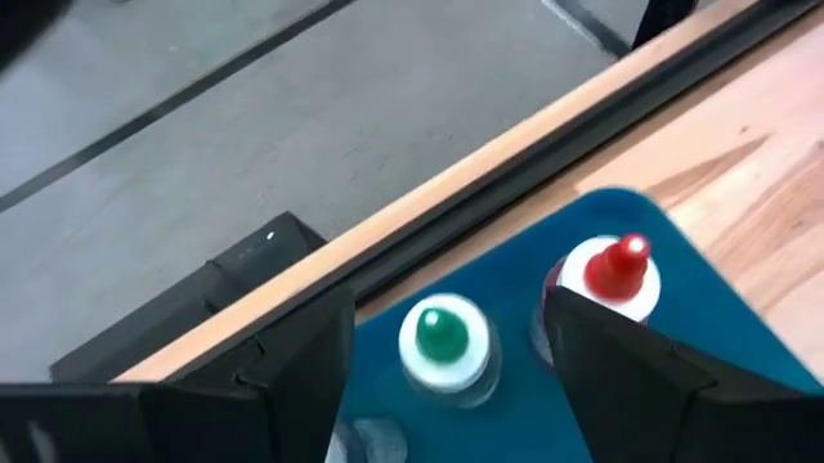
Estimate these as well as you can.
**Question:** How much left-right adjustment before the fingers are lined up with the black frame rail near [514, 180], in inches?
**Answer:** 1.7in to the right

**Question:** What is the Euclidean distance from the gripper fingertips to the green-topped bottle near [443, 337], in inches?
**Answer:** 0.3in

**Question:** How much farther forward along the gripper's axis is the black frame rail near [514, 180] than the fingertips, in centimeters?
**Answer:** 12.7cm

